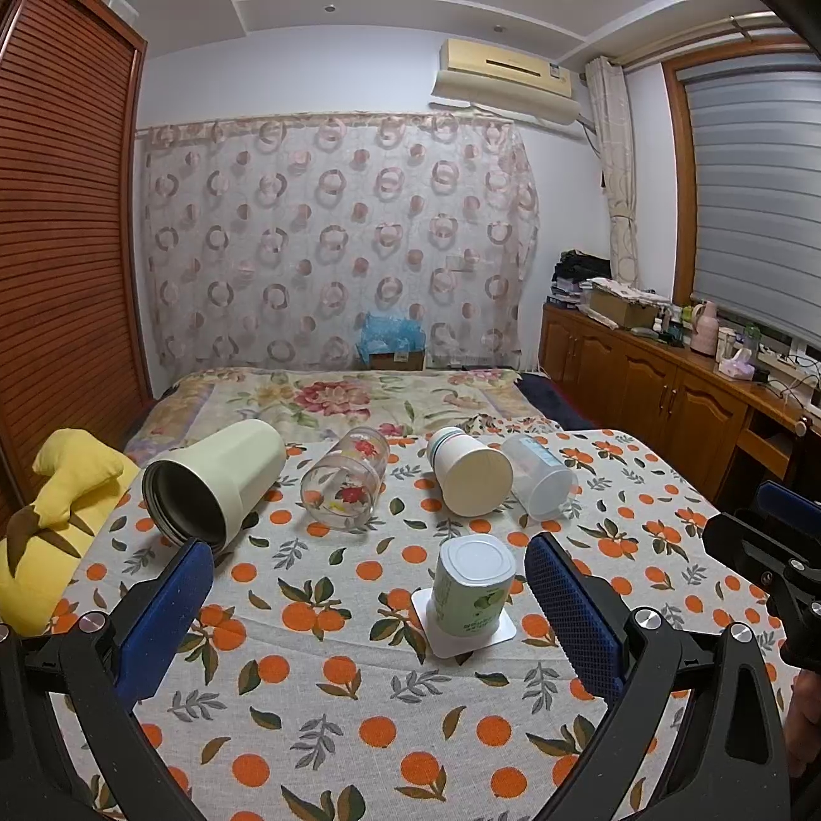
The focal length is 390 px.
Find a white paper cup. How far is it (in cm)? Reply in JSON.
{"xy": [473, 474], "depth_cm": 34.0}
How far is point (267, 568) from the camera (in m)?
0.294
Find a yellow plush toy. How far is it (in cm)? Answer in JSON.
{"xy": [84, 474], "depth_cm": 48.0}
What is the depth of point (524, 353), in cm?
235.6
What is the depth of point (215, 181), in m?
1.736
